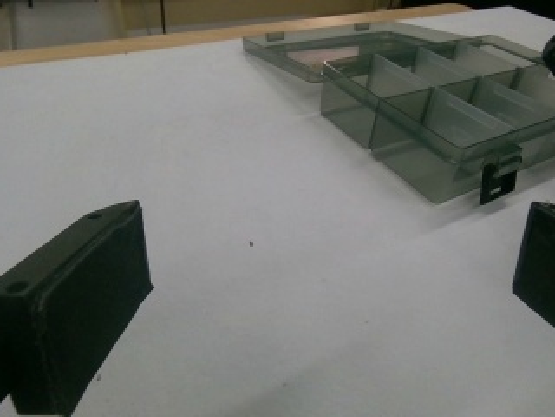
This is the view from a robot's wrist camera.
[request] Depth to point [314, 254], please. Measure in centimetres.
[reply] 19.2
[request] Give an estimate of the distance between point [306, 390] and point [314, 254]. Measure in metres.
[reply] 0.068
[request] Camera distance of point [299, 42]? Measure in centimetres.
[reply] 40.9
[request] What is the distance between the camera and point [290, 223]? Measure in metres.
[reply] 0.208
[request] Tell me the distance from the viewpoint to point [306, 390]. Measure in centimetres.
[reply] 14.2
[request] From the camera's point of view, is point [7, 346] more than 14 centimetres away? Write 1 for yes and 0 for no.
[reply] 0
